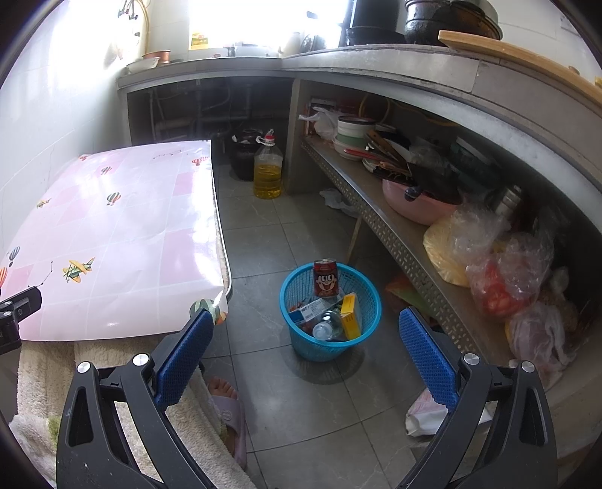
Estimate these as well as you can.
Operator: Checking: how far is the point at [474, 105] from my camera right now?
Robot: about 20.3 cm
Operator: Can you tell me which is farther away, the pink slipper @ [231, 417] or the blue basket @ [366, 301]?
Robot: the blue basket
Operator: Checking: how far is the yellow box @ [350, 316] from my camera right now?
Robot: about 48.7 cm
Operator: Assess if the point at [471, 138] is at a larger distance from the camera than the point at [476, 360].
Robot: yes
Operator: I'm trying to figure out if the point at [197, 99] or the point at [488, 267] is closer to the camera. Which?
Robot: the point at [488, 267]
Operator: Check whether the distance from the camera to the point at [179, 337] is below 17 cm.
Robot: yes
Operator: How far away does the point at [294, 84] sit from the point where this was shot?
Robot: about 90.9 cm
